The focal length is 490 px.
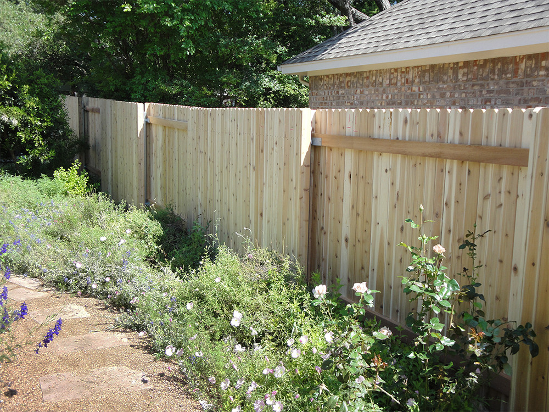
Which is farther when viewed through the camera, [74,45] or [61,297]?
[74,45]

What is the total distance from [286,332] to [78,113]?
10263 millimetres

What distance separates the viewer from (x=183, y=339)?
3727 mm

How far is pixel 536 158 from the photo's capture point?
8.99 ft

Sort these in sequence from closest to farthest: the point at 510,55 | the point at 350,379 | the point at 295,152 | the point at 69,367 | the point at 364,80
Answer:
1. the point at 350,379
2. the point at 69,367
3. the point at 295,152
4. the point at 510,55
5. the point at 364,80

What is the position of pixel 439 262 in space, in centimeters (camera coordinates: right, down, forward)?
(112, 39, 335)

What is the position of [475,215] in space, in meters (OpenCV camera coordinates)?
(1.30, 0.06, 3.19)

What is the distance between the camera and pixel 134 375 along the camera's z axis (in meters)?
3.49

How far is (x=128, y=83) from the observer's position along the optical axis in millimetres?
14617

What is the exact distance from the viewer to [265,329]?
3713 mm

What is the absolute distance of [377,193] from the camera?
3939 mm

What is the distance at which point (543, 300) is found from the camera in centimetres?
274

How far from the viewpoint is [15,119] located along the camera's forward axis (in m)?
9.77

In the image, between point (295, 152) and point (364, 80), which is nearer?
point (295, 152)

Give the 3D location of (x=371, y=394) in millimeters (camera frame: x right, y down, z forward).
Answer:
(581, 1120, 2945)

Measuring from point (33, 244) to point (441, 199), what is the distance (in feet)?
14.8

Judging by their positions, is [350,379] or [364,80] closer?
[350,379]

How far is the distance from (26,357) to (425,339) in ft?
9.33

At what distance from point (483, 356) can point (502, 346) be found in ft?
1.18

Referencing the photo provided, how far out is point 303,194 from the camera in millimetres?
4594

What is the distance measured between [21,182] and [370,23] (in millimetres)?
6982

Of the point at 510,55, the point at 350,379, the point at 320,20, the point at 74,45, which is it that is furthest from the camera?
the point at 74,45

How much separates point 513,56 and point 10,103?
9.14 meters
